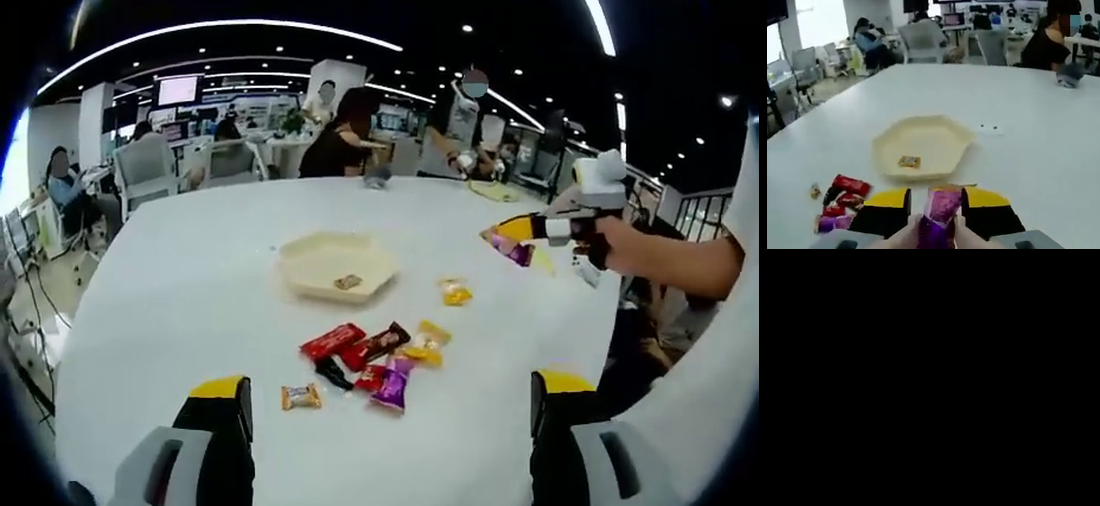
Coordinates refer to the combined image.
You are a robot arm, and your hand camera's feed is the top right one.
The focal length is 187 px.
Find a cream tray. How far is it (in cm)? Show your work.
Position in the image: (951, 138)
Edges: (872, 153), (969, 146)
Span in the image = √((969 − 872)² + (153 − 146)²) = 97 px
Physical span ≈ 21.0 cm
Distance = focal length × physical span ÷ span in the image = 187 × 21.0 ÷ 97 = 40.5 cm
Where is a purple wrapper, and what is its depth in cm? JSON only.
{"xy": [935, 233], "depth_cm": 9.6}
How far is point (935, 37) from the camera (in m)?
1.860
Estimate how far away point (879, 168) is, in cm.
36.0
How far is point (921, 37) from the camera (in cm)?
189.1
